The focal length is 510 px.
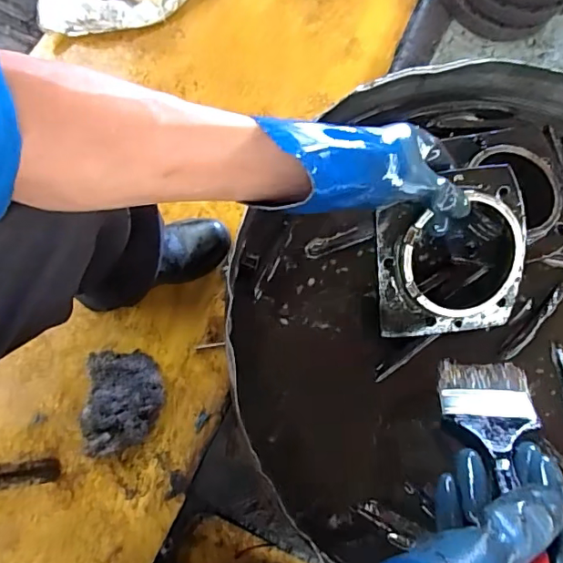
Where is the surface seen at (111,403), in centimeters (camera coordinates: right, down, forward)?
(-26.4, 18.9, 79.1)

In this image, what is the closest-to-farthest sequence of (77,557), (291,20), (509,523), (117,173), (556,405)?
1. (509,523)
2. (117,173)
3. (556,405)
4. (77,557)
5. (291,20)

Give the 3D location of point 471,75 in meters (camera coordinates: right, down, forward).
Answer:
(0.222, -0.241, 0.595)

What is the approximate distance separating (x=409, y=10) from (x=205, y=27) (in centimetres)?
45.9

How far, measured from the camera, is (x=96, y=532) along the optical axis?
77.7 cm

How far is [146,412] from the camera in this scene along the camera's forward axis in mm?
812

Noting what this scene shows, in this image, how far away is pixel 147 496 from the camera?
0.800 m

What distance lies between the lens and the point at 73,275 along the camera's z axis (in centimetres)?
47.7

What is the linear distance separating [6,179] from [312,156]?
0.204 metres

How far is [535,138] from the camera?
1.924 feet

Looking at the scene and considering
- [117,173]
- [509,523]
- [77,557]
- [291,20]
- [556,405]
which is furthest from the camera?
[291,20]

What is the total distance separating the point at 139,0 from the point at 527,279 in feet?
3.260

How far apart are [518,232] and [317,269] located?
0.655 ft

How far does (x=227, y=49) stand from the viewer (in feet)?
3.685

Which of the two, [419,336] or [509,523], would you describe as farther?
[419,336]

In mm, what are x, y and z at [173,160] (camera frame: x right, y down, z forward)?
(-79, -89, 375)

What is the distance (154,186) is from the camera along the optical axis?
0.380m

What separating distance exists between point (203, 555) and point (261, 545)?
3.49 inches

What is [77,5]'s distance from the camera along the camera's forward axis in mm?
1037

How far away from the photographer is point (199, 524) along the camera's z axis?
0.795 m

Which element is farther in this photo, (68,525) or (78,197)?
(68,525)

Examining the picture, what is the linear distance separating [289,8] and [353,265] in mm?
838

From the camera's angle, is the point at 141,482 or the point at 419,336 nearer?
the point at 419,336
